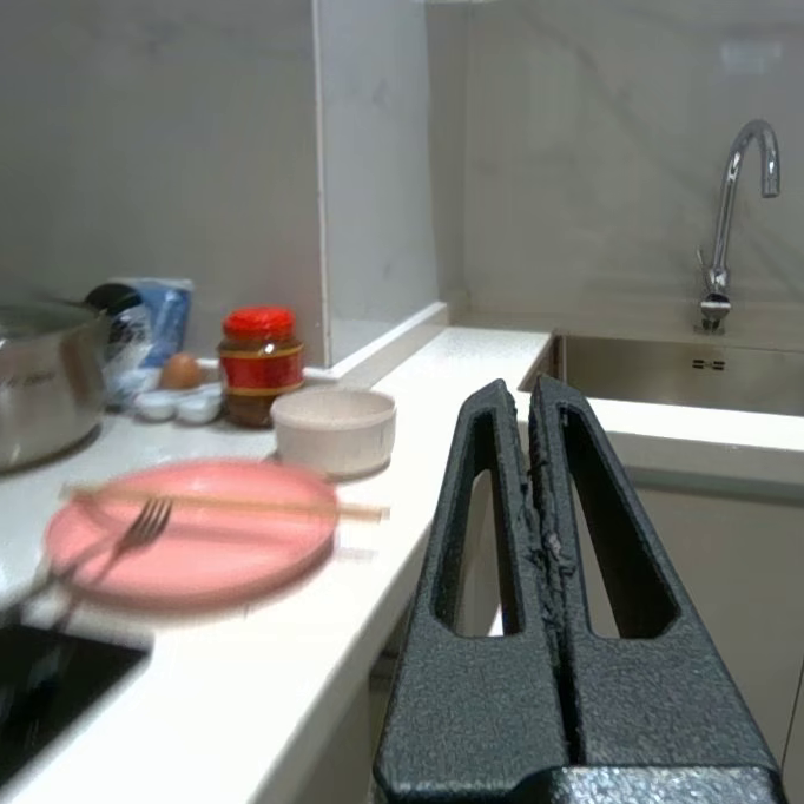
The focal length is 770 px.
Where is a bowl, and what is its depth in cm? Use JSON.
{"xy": [334, 432], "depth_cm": 67.1}
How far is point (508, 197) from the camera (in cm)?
138.1
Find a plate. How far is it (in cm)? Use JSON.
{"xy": [192, 529], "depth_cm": 57.6}
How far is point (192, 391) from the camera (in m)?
0.855
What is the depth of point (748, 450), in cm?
78.3
